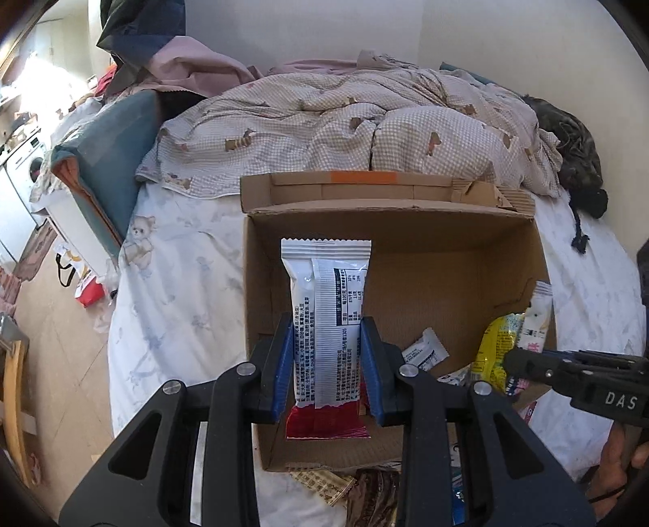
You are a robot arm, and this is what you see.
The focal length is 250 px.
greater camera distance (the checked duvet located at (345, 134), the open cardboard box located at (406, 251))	checked duvet
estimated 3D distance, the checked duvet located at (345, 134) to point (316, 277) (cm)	41.1
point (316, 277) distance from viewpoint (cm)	11.5
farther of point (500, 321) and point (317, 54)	point (317, 54)
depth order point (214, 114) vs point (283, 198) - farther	point (214, 114)
